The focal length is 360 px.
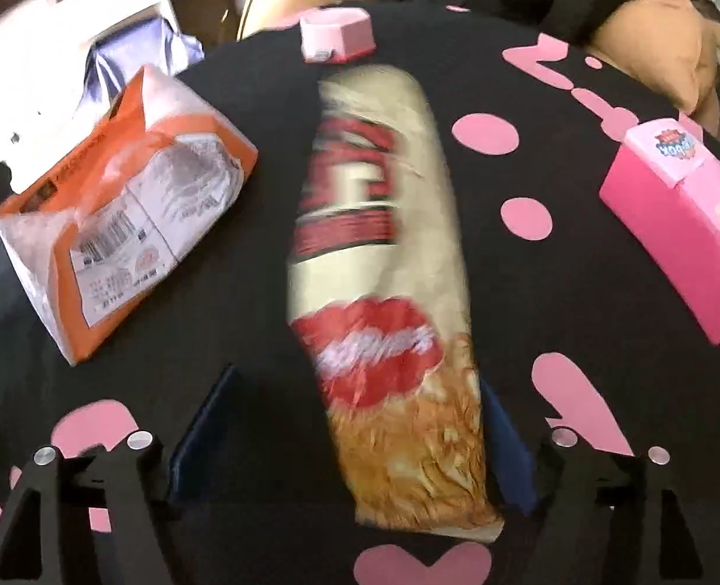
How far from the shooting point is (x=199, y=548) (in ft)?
0.309

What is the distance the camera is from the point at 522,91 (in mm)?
224

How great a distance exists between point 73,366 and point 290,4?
0.566 metres

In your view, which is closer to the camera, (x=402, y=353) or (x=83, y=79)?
(x=402, y=353)

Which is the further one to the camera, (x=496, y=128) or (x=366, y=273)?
(x=496, y=128)

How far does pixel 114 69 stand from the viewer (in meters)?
1.076

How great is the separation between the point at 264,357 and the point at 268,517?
0.060 m

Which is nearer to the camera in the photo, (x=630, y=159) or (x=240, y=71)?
(x=630, y=159)

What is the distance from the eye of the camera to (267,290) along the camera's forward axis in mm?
148

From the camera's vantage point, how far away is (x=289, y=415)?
12.1 centimetres

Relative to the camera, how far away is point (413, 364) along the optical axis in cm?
9.3

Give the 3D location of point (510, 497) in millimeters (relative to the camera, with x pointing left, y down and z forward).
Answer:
(-38, 52, 75)

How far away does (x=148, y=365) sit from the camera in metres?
0.132

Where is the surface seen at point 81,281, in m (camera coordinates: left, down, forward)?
(0.127, -0.003, 0.130)

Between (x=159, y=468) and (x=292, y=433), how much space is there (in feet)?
0.182

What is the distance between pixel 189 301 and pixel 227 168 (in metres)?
0.063

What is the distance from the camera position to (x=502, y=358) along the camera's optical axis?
12.6 centimetres
